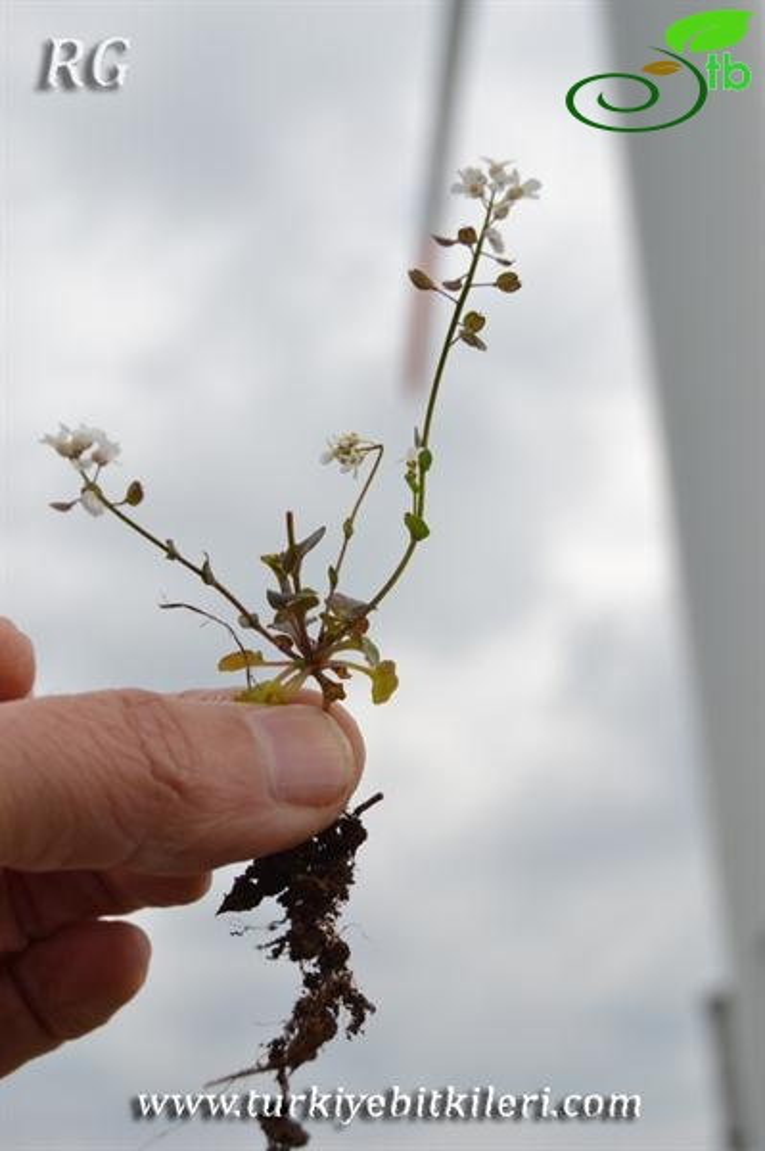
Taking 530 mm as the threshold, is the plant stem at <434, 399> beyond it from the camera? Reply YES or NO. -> NO
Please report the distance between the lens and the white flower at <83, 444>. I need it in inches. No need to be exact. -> Approximately 10 in
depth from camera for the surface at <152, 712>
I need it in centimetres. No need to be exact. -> Approximately 25 cm
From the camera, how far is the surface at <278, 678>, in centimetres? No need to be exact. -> Approximately 26 cm
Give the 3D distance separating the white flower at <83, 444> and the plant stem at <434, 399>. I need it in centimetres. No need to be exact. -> Approximately 4 cm
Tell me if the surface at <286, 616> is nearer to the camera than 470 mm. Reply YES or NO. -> YES
